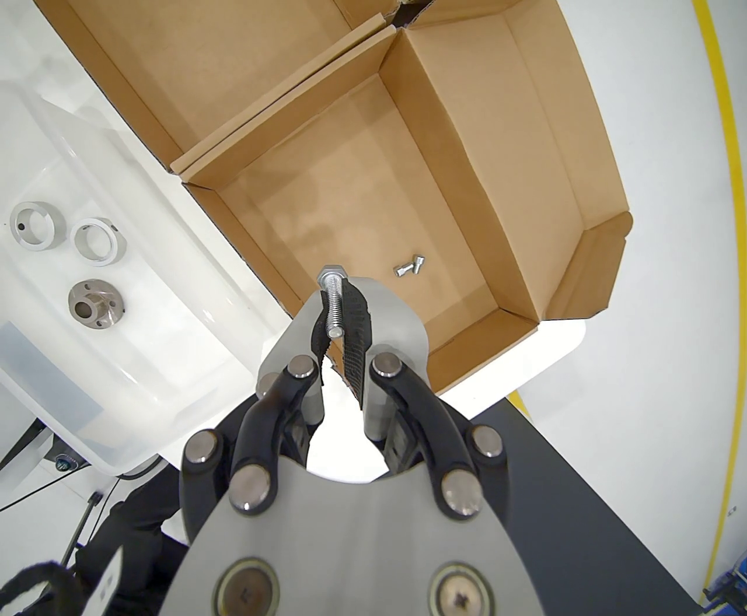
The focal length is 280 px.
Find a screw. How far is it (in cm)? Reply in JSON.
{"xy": [410, 266], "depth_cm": 32.8}
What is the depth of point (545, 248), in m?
0.313
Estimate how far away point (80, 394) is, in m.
0.331
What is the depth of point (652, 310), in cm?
127.8
